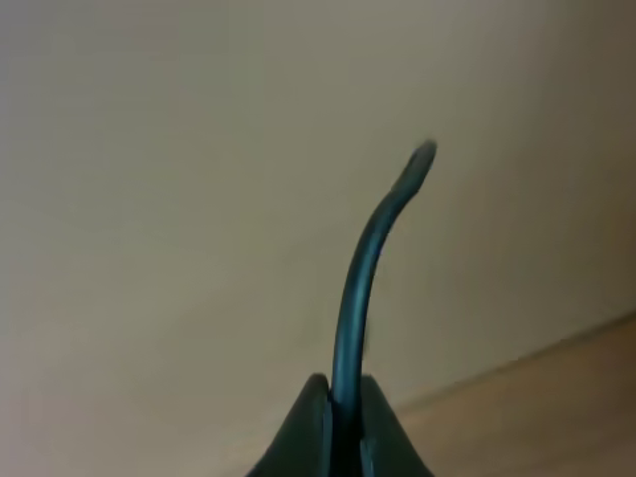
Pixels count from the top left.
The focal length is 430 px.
point (196, 187) rearward offset from point (325, 431): 281 mm
line length point (306, 206) to point (325, 431): 311 mm
lens-to-point (468, 53) distance: 318 mm
estimated depth of point (545, 338): 552 mm
farther one between point (635, 319) and point (306, 206): Point (635, 319)
point (346, 149) camera distance: 350 mm
3D dist point (346, 149) to point (545, 338): 402 mm
